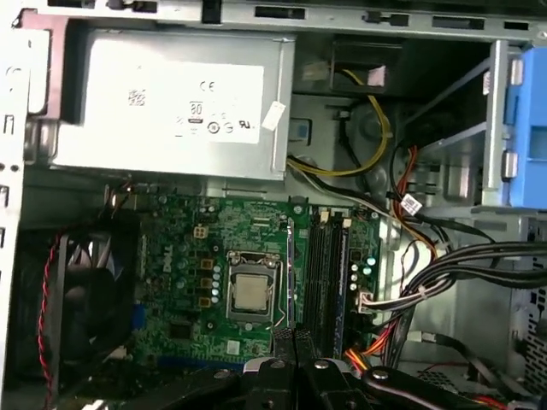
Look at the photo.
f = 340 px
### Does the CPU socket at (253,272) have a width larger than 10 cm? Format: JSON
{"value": false}

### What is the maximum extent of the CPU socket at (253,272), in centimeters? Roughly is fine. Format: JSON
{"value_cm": 7}

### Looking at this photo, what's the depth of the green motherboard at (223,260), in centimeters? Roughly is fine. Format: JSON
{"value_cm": 33}

